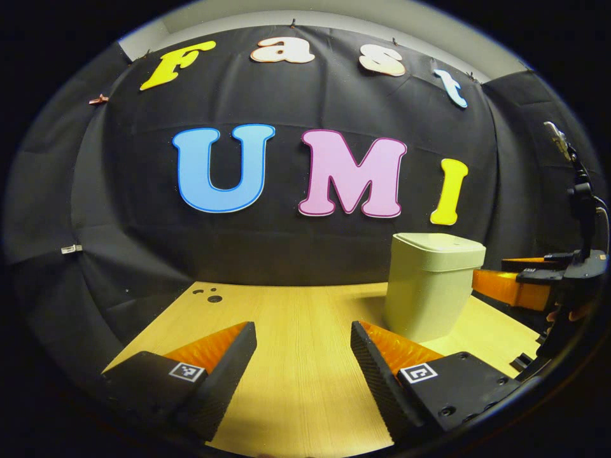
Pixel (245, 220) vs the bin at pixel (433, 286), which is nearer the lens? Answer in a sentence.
The bin at pixel (433, 286) is nearer the lens.
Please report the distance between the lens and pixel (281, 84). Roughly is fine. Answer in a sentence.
It's about 21 inches away.
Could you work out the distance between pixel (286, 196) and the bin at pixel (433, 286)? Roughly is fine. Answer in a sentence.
My estimate is 20 inches.
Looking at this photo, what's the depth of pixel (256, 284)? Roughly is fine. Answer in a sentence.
I'd estimate 29 inches.
